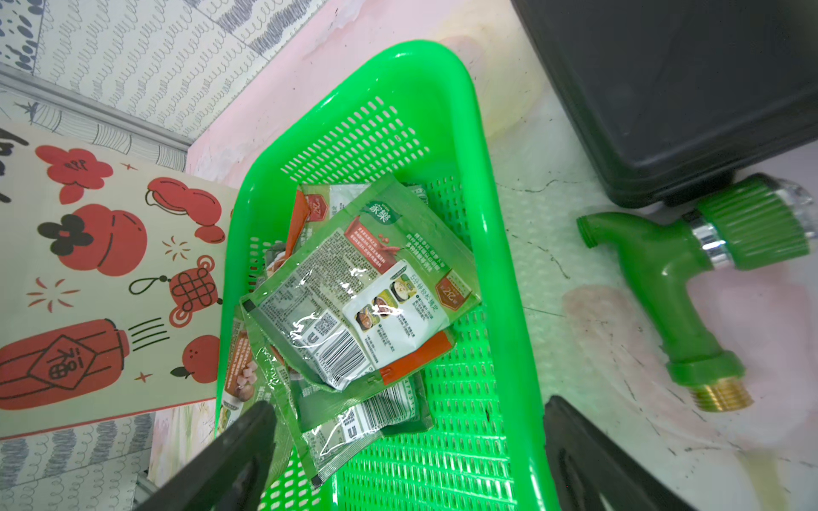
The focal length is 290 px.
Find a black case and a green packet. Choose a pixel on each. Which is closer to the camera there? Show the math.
Black case: at (686, 84), depth ≈ 12.3 cm
Green packet: at (353, 307), depth ≈ 22.3 cm
Compare the depths: 12.3 < 22.3
Closer to the camera: black case
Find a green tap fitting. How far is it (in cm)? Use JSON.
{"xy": [708, 240], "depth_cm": 13.6}
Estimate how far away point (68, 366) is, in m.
0.192
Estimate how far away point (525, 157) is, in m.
0.226
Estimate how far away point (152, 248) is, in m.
0.243
